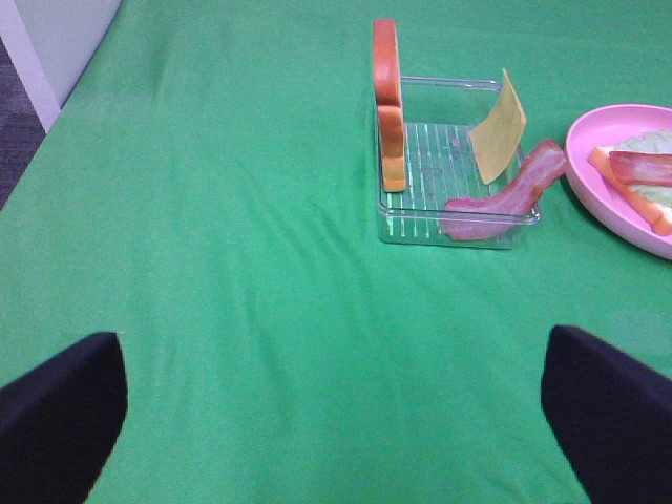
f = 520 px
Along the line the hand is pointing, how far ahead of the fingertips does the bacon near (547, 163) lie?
I'd say 315 mm.
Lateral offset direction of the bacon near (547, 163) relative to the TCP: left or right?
right
